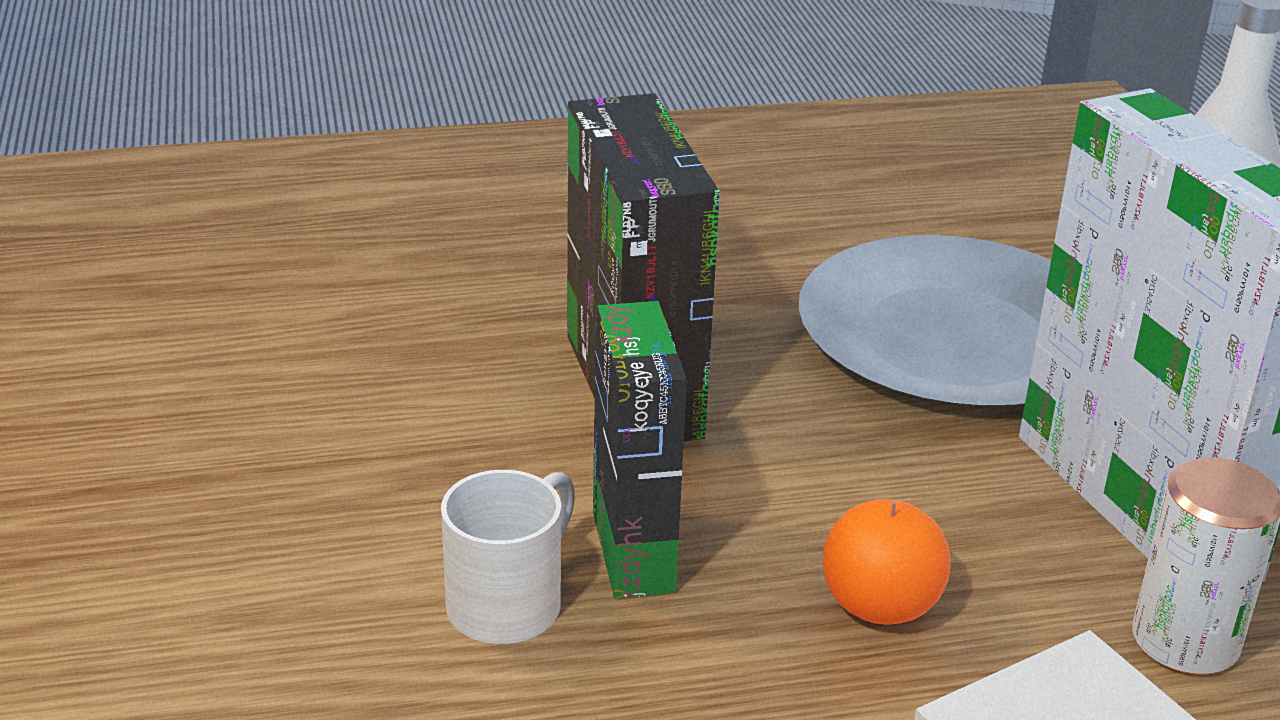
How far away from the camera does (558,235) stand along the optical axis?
148.2cm

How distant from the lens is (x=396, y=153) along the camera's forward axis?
1.60m

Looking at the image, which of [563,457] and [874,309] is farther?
[874,309]

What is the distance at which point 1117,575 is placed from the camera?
112.4cm

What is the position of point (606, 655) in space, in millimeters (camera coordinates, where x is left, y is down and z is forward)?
(20, 180, 1048)

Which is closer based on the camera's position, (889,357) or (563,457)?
(563,457)

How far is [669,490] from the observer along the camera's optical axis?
105.0cm

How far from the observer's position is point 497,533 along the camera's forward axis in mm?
1094

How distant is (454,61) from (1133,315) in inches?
94.83

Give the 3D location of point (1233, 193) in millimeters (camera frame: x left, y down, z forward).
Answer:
(-346, -97, 1001)

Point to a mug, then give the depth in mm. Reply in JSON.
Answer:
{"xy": [508, 571], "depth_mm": 1023}

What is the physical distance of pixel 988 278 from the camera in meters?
1.42

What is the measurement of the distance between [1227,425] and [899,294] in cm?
40.7

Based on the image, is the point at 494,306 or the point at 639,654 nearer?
the point at 639,654

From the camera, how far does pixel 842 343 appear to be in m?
1.32

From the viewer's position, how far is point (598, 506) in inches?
44.53

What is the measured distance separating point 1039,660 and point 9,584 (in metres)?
0.64

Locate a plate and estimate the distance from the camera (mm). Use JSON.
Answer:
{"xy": [931, 315], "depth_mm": 1381}

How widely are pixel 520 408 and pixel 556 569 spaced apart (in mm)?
234
